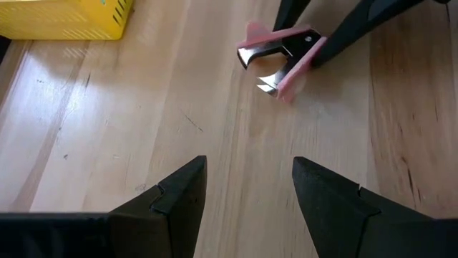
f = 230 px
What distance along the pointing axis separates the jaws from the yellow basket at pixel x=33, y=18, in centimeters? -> Around 9.7 cm to go.
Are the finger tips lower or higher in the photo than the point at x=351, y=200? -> The finger tips are higher in the photo.
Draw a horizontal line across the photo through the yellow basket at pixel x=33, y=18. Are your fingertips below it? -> Yes.
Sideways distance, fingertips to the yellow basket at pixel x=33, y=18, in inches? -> My estimate is 6.3 in left.
